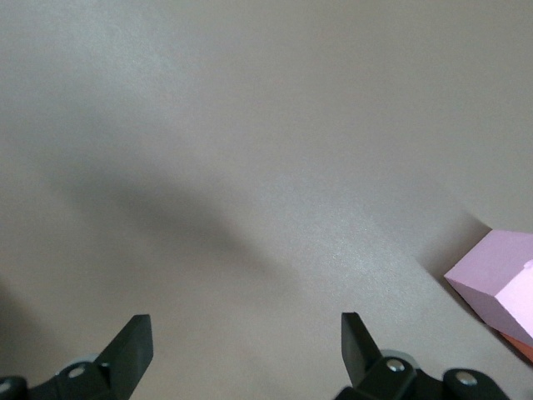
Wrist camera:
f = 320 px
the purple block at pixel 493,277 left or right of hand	right
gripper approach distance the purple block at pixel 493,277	6.5 cm
